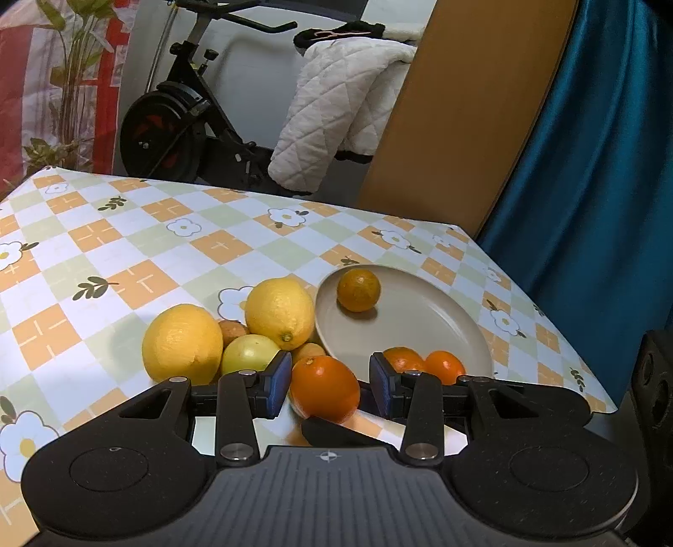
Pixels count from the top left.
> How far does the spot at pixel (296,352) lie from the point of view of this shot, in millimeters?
approximately 234 mm
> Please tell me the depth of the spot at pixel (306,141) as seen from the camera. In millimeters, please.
approximately 773 mm
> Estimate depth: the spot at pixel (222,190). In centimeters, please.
approximately 45.8 cm
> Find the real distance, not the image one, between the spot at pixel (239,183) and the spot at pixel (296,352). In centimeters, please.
approximately 99.1 cm
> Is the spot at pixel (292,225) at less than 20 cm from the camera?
no
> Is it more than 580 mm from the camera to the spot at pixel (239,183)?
yes
